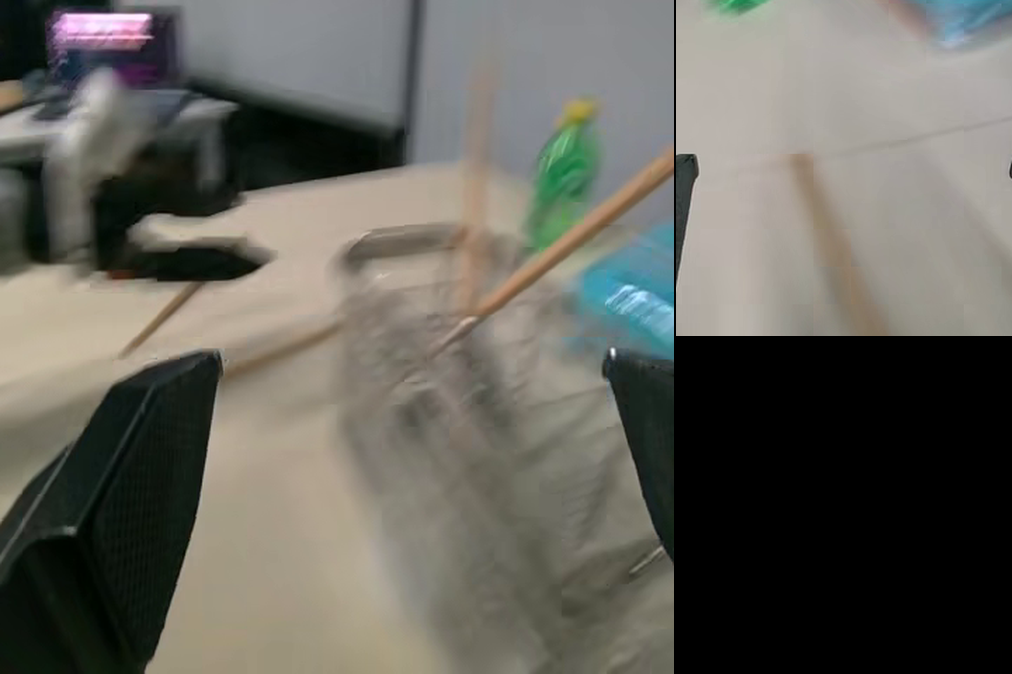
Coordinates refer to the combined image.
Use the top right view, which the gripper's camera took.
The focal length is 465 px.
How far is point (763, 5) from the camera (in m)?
0.487
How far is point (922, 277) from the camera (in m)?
0.196
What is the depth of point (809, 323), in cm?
18.8
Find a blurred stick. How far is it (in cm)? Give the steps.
Position in the image: (838, 266)
Opposite edges: (835, 294), (865, 282)
Apparent span = √((865 − 835)² + (294 − 282)²) = 32 px
True span ≈ 1.4 cm
Distance = focal length × true span / apparent span = 465 × 1.4 / 32 = 20.3 cm
